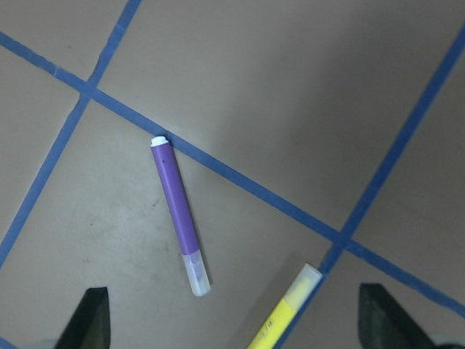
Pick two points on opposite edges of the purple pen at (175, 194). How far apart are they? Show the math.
Actual size ≈ 13.8 cm
Opposite edges: (158, 135), (204, 294)
Size in pixels = √((204 − 158)² + (294 − 135)²) = 166 px
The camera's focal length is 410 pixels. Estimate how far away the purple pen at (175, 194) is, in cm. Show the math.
Distance = focal length × actual size ÷ size in pixels = 410 × 13.8 ÷ 166 = 34.1 cm
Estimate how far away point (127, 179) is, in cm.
34.6
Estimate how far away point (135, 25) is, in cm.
33.5
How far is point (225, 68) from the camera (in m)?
0.332
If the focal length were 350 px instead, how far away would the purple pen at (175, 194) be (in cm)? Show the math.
Distance = focal length × actual size ÷ size in pixels = 350 × 13.8 ÷ 166 = 29.1 cm
